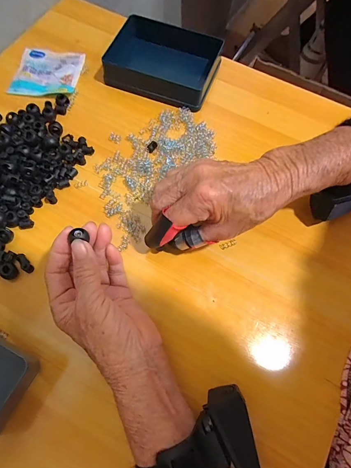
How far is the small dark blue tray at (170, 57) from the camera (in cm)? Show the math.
Edges: (108, 47), (214, 77)
Real size ≈ 15.5 cm
Apparent size = √((214 − 108)² + (77 − 47)²) = 110 px
Focal length ≈ 260 px
Depth = focal length × real size ÷ apparent size = 260 × 15.5 ÷ 110 = 36.6 cm
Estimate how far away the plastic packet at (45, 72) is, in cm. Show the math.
Edges: (7, 91), (85, 54)
Real size ≈ 12.6 cm
Apparent size = √((85 − 7)² + (91 − 54)²) = 86 px
Depth = focal length × real size ÷ apparent size = 260 × 12.6 ÷ 86 = 38.1 cm
